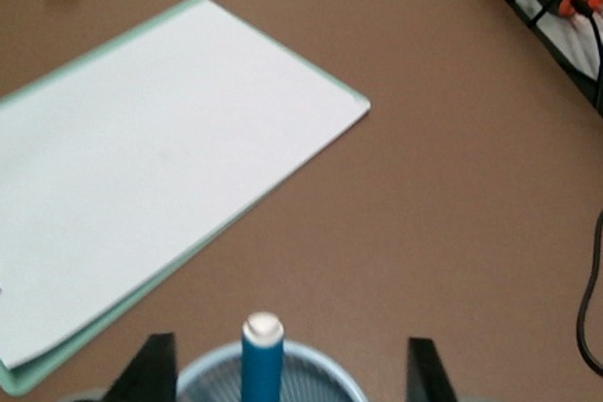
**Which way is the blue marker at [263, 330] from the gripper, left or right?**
left

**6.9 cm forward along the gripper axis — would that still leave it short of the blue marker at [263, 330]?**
nope

